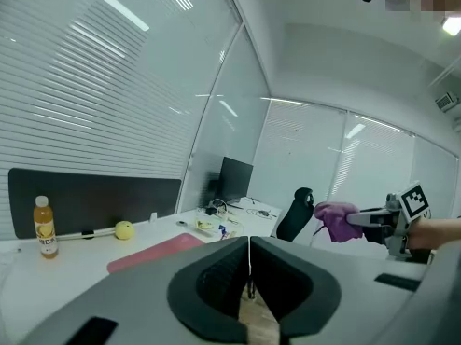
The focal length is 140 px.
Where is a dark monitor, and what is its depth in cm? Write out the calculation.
Position in the image: (236, 173)
Opposite edges: (229, 200), (238, 161)
Span in the image = √((238 - 229)² + (200 - 161)²) = 40 px
Physical span ≈ 35.7 cm
Distance from the camera = focal length × physical span / span in the image = 140 × 35.7 / 40 = 125.0 cm
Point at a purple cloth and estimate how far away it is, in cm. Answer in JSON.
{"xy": [331, 213], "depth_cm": 32.3}
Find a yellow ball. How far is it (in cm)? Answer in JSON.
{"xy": [124, 227], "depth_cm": 43.2}
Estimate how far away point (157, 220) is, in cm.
68.5
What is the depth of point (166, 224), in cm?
68.8
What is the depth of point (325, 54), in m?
1.830
